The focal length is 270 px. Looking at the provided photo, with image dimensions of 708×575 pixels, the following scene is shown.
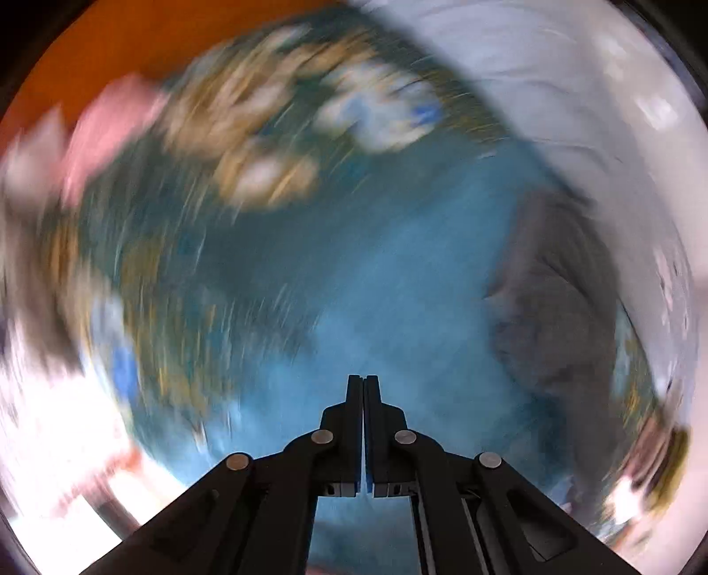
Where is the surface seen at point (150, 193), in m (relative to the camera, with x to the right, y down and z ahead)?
(-0.281, -0.155, 0.262)

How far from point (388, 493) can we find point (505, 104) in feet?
1.902

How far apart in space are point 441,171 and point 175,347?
0.420 meters

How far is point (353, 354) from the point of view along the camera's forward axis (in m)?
0.299

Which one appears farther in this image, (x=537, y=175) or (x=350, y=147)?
(x=537, y=175)

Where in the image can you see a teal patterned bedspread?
(354, 274)

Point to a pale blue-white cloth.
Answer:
[553,80]

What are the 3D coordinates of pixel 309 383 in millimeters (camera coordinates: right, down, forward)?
(-54, 83, 288)

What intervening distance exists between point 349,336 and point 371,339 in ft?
0.081

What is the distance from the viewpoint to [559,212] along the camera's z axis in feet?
1.257

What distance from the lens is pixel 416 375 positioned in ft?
0.990

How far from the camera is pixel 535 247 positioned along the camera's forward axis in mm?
361

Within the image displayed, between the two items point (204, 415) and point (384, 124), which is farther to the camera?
point (384, 124)

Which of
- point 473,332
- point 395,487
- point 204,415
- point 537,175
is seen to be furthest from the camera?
point 537,175

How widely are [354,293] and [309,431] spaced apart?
166 mm

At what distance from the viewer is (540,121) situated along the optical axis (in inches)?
12.84

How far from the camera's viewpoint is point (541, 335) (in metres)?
0.341

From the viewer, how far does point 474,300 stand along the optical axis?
0.326 metres

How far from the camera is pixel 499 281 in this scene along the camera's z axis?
0.337 meters
